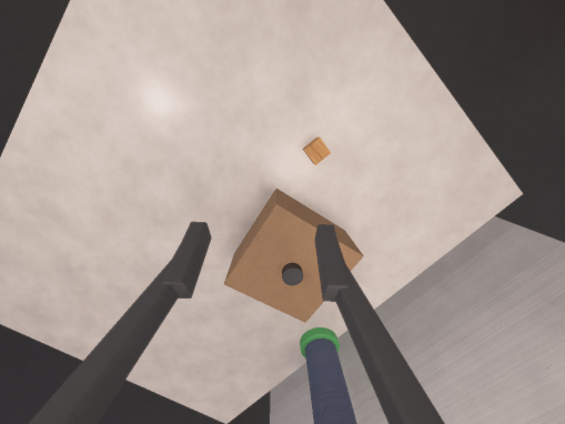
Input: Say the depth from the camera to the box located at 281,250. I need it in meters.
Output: Depth: 0.304m.
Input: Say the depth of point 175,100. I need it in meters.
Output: Depth: 0.313m.
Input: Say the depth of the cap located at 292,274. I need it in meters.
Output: Depth: 0.303m.
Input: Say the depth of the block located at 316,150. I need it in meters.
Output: Depth: 0.318m.
